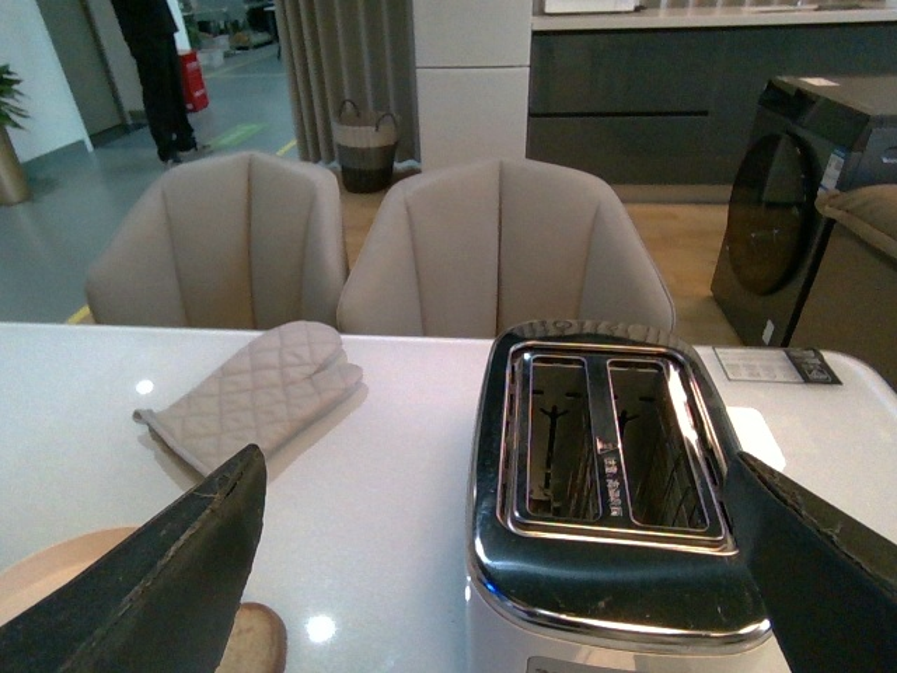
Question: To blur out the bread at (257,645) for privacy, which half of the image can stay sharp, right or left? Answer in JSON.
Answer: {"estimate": "right"}

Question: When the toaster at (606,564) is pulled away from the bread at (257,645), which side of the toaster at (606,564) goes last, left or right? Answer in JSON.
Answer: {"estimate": "left"}

